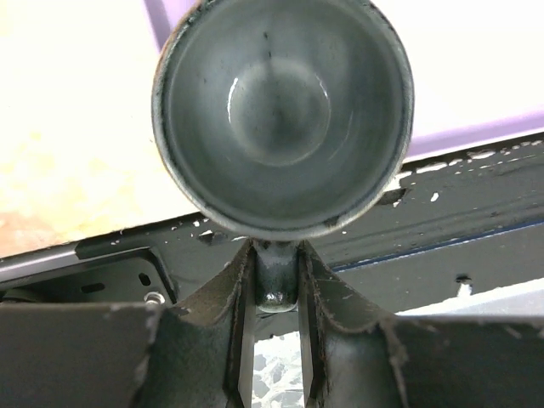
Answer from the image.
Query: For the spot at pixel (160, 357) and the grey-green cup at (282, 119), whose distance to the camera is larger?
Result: Probably the grey-green cup at (282, 119).
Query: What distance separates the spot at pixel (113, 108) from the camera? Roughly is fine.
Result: Depth: 18 centimetres.
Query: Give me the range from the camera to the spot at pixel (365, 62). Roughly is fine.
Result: Around 11 centimetres.
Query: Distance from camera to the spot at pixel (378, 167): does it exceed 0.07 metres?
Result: yep
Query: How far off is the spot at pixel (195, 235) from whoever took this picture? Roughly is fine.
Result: I'd estimate 22 centimetres.
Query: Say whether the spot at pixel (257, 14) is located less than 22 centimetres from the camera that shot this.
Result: yep
